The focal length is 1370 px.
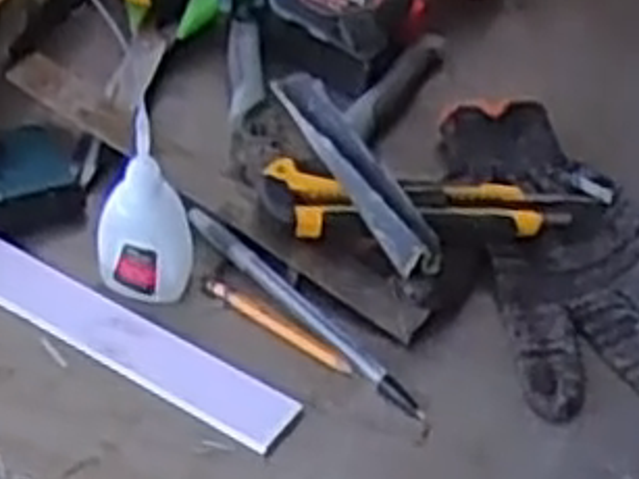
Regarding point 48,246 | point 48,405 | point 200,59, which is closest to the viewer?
point 48,405

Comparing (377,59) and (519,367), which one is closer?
(519,367)

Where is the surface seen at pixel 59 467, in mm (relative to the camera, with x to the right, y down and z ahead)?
(-115, 100, 599)

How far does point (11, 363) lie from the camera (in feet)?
2.08

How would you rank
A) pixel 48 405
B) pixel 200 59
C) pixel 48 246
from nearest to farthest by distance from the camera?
pixel 48 405 < pixel 48 246 < pixel 200 59

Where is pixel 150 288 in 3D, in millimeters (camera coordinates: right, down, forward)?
(-80, 23, 651)

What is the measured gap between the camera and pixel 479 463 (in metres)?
0.62

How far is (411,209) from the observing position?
2.141 ft

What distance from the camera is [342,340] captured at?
2.126 feet

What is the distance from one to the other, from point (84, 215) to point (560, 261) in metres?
0.24

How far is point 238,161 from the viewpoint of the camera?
71.5cm

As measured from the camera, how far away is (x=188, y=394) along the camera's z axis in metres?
0.62

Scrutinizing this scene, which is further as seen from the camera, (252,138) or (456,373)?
(252,138)

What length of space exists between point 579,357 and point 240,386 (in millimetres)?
164

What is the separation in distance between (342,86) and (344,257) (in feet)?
0.41

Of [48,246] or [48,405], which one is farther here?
[48,246]

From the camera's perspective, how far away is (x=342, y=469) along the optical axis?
607 mm

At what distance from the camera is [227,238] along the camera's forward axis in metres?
0.67

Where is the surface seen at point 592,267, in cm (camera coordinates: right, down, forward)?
(13.7, 1.4, 69.1)

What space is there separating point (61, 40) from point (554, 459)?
0.36 meters

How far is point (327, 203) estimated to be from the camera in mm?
670

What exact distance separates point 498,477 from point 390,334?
0.289 ft

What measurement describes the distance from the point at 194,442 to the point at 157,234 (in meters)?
0.10
